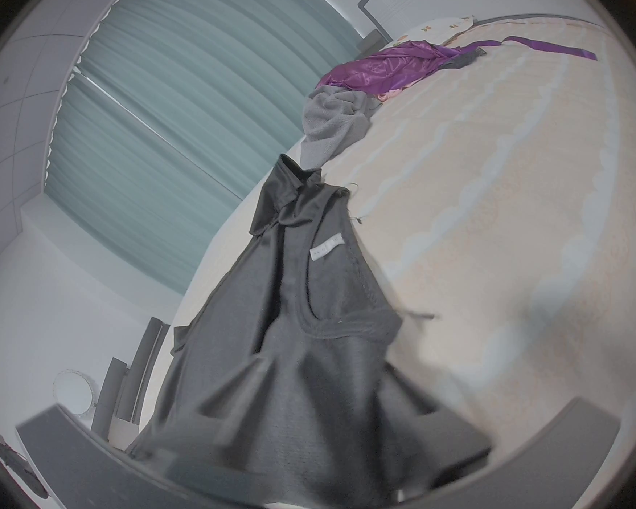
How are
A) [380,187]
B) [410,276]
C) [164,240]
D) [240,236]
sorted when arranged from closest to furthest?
[410,276] < [380,187] < [240,236] < [164,240]

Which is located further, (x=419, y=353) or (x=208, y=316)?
(x=208, y=316)

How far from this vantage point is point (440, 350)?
73mm

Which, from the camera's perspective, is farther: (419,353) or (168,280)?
(168,280)

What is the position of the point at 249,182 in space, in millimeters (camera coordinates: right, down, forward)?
(-591, -628, 1512)

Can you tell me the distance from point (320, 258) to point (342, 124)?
0.862ft

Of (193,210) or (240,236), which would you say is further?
(193,210)

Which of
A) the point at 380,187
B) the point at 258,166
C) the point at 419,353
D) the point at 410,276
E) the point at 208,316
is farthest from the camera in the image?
the point at 258,166

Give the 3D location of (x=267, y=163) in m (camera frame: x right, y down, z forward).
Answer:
(-0.413, -0.760, 1.447)

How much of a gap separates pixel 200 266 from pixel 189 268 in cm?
119.7

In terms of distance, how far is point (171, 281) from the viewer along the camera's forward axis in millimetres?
2008

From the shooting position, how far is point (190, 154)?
1.270 metres

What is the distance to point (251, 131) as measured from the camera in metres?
1.274

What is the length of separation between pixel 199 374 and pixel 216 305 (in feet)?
0.541

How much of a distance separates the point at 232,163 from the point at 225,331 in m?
1.592

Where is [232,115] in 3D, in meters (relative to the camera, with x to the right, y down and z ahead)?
(-0.650, -1.071, 1.172)

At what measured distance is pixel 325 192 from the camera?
228 millimetres

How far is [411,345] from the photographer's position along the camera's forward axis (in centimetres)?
8.5

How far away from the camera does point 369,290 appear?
0.115m

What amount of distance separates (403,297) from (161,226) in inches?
88.37

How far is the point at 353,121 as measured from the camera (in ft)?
0.911

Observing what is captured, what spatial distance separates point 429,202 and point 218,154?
1694mm

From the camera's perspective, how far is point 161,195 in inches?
55.20
